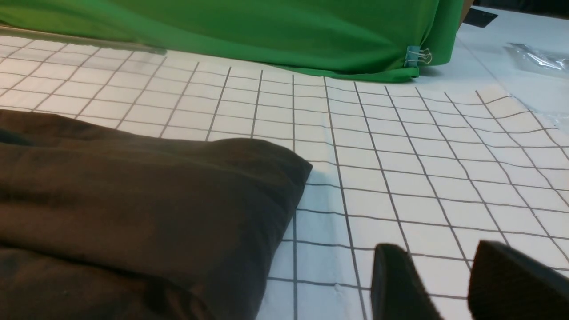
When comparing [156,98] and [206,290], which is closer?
[206,290]

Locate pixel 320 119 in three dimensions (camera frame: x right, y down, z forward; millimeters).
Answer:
(35, -60, 505)

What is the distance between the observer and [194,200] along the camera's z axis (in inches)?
10.77

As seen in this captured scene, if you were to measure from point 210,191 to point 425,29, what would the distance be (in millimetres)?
468

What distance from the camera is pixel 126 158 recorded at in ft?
1.007

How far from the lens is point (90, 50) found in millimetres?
622

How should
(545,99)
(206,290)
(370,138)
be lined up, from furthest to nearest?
(545,99), (370,138), (206,290)

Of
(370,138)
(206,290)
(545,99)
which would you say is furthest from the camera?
(545,99)

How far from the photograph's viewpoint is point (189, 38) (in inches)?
25.20

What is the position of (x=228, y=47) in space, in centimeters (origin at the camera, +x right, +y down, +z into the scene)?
(-10.2, -19.0, 64.1)

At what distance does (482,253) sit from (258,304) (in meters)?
0.182

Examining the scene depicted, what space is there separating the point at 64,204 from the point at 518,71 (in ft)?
2.399

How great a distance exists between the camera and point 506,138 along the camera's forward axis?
1.675 ft

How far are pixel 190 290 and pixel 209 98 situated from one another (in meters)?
0.339

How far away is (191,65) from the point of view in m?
0.612

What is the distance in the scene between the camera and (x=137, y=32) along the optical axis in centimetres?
63.5

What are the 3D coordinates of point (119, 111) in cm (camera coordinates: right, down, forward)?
(-20.4, -6.6, 47.7)

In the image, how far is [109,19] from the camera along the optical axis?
2.056ft

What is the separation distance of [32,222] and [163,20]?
0.457 meters

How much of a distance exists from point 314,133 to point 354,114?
3.14 inches

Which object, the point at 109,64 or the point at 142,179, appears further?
the point at 109,64

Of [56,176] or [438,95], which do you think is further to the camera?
[438,95]

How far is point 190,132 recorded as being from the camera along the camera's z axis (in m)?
0.453
